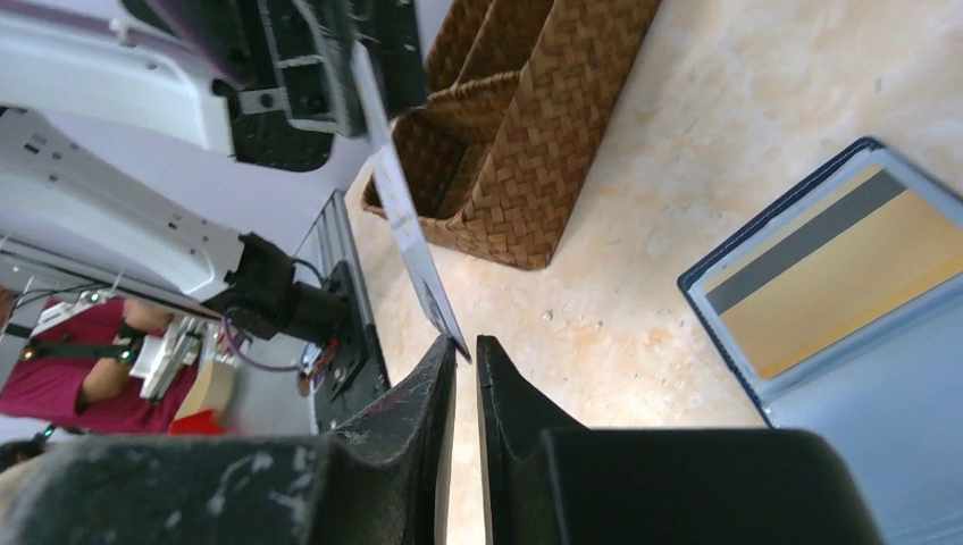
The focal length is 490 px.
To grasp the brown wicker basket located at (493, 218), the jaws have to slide right.
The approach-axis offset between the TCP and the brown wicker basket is 0.15 m.
